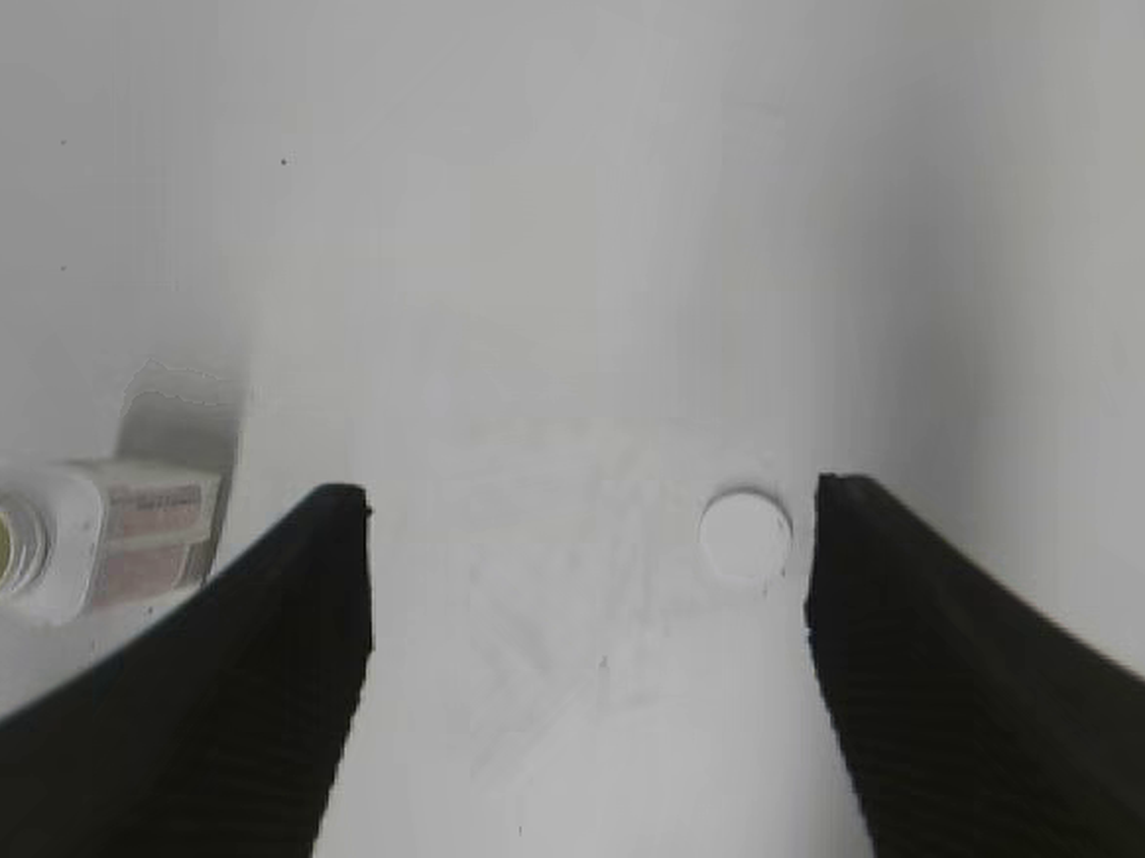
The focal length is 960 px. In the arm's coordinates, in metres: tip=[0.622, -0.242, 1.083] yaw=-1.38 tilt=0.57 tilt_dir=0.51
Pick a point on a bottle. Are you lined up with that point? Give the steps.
Bottle: at (73, 538)
Where the gripper would land: (719, 484)
Offset right in the picture ≈ -0.233 m
Offset up in the picture ≈ -0.015 m
Picture right, in the arm's axes = (cos(yaw), sin(yaw)) = (cos(-1.38), sin(-1.38)) = (0.190, -0.982)
Picture up, in the arm's axes = (-sin(yaw), cos(yaw)) = (0.982, 0.190)
Move = offset right * picture right + offset up * picture up = -0.233 * (0.190, -0.982) + (-0.015) * (0.982, 0.190) = (-0.059, 0.226) m
Goal = tip + move = (0.622, -0.242) + (-0.059, 0.226) = (0.563, -0.016) m
Length of the move = sqrt((-0.059)^2 + 0.226^2) = 0.234 m
Lined up (within 0.02 m)? 0.234 >= 0.02, so no
